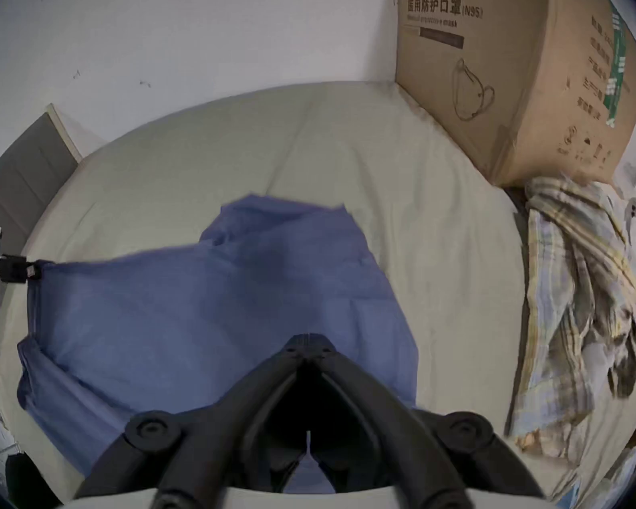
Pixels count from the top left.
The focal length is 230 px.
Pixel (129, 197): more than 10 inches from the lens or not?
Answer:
yes
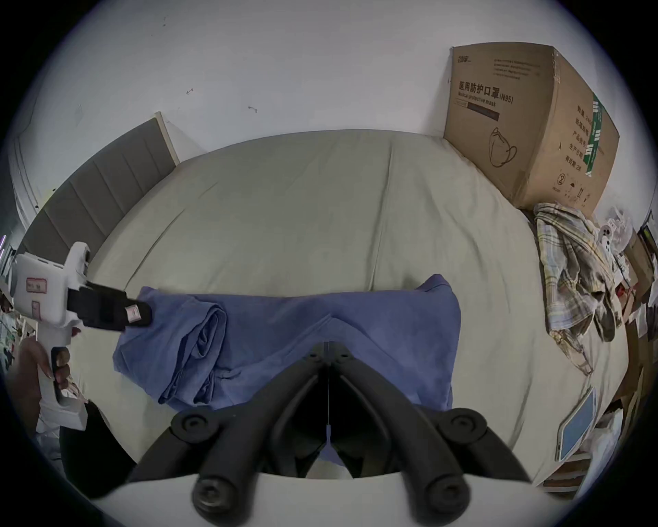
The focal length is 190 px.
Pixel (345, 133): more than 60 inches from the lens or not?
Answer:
no
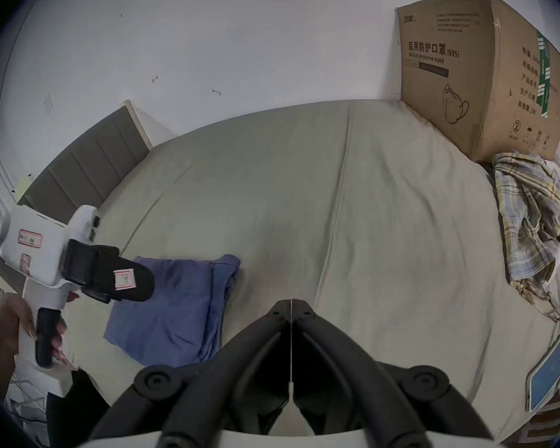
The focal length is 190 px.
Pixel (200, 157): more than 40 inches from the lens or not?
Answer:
no
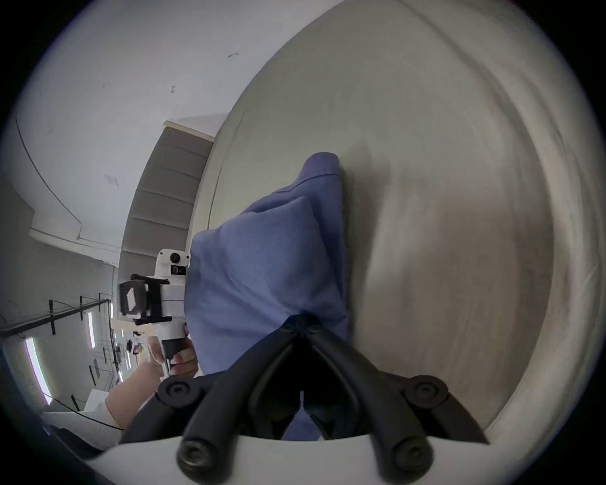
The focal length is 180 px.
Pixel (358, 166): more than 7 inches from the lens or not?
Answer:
no
